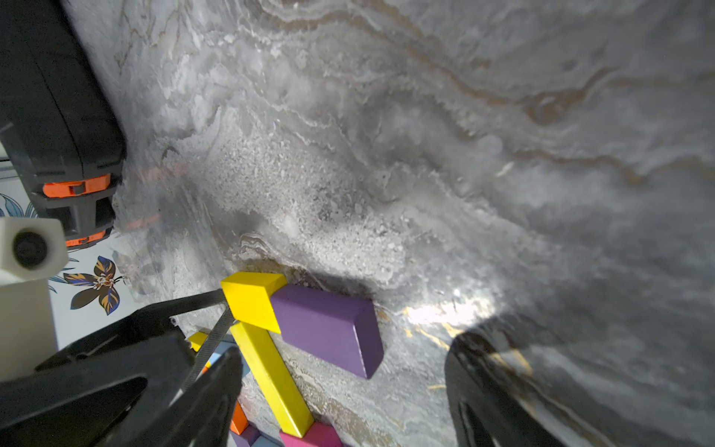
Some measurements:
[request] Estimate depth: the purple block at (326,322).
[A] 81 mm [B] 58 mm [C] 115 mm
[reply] C
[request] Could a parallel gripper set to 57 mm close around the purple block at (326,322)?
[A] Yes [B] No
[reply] A
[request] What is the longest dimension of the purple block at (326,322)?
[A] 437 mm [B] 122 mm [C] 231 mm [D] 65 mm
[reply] D
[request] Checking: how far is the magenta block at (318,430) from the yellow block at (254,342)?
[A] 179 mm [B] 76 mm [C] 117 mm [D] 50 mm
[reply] B
